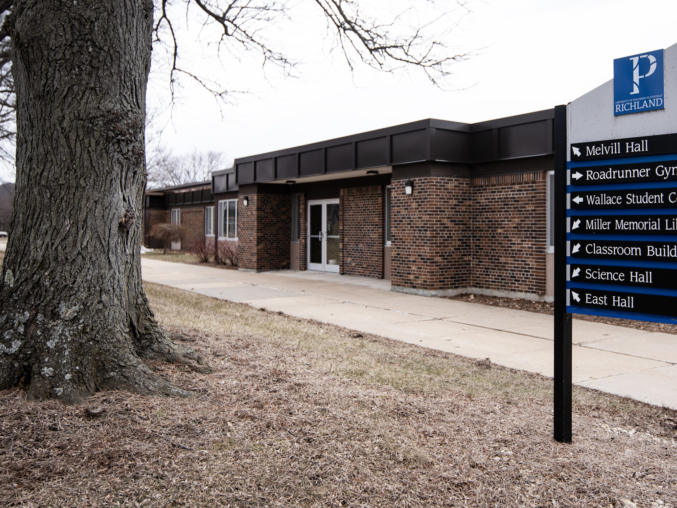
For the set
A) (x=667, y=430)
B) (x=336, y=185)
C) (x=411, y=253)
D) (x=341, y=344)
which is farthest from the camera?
(x=336, y=185)

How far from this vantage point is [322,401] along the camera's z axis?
15.0 ft

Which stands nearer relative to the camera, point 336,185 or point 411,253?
point 411,253

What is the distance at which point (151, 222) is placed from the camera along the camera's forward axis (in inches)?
1405

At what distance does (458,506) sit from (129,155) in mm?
3282

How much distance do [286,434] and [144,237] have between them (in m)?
34.9

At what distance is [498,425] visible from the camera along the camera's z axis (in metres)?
4.34

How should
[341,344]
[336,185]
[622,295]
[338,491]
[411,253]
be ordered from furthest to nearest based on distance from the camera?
[336,185], [411,253], [341,344], [622,295], [338,491]

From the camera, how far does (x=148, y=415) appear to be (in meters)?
3.82

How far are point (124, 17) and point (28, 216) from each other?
163 cm

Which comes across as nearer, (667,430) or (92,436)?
(92,436)

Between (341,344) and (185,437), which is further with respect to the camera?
(341,344)

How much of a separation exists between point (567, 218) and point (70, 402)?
11.4ft

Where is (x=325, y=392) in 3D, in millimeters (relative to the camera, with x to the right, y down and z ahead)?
(-105, 1114, 4829)

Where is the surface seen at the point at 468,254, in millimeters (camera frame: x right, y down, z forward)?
(2902, 11, 13420)

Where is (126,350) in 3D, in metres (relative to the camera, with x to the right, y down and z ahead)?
(-1.55, 0.70, 4.38)

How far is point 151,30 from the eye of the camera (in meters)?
4.94

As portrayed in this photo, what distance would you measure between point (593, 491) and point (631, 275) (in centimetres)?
131

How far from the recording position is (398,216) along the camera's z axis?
1366 centimetres

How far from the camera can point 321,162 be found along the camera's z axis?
1631cm

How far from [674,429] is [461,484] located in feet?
7.33

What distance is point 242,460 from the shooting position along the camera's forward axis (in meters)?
3.36

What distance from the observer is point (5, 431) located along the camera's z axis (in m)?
3.37
